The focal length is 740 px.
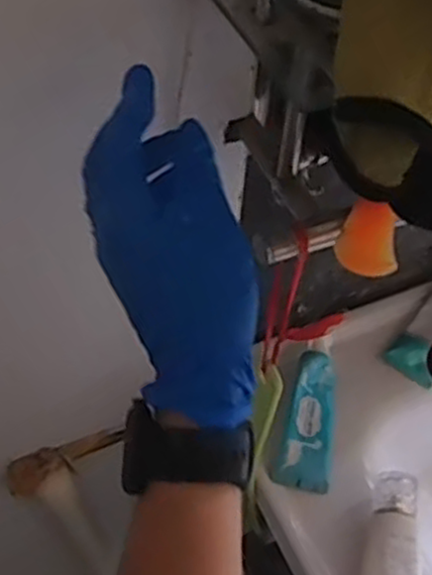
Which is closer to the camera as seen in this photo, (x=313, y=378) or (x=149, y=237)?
(x=149, y=237)

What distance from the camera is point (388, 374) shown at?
2.415 feet

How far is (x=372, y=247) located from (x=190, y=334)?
0.434 feet

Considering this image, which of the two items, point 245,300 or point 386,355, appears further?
point 386,355

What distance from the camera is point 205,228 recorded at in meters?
0.323

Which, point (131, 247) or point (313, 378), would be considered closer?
point (131, 247)

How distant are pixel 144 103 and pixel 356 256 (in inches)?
5.38

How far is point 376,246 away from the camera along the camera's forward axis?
403 millimetres

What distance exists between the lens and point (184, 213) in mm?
327

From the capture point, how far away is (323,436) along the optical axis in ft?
2.106

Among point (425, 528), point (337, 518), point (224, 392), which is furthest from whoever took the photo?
point (425, 528)

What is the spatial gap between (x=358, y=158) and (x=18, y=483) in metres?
0.476

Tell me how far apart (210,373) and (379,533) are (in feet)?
1.077

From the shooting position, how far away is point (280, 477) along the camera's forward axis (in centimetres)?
62.2

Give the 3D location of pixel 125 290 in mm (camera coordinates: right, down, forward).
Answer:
(-41, 1, 336)

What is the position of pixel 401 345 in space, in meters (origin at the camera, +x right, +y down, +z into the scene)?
(0.174, 0.055, 0.696)

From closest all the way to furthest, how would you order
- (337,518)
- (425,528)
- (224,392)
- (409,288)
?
(224,392) < (337,518) < (425,528) < (409,288)

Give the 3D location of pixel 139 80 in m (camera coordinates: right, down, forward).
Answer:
(-0.036, -0.098, 0.362)

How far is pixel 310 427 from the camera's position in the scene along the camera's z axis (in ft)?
2.100

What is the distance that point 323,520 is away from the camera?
0.601m

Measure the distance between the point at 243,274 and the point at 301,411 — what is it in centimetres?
34.8

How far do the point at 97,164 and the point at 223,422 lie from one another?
130 mm

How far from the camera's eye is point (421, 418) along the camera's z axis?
29.60 inches
